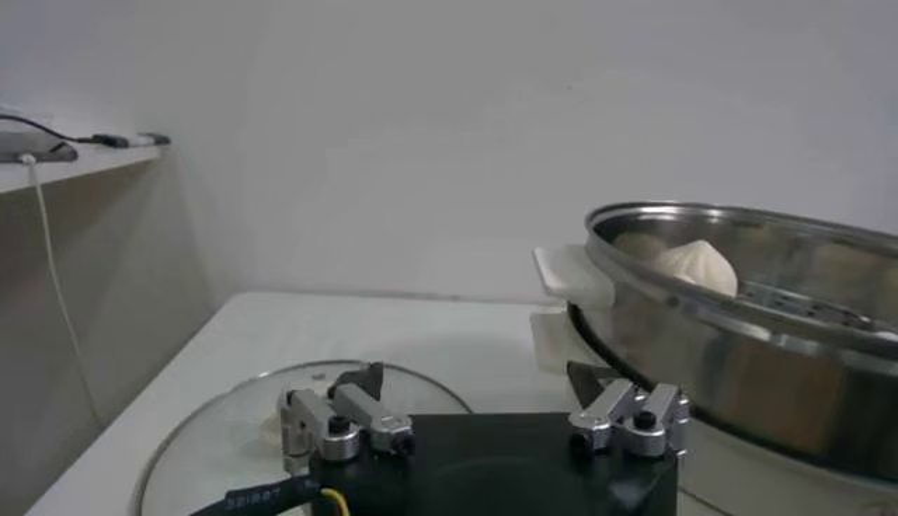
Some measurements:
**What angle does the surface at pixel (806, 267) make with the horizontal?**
81 degrees

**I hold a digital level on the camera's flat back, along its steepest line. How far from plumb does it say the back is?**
21 degrees

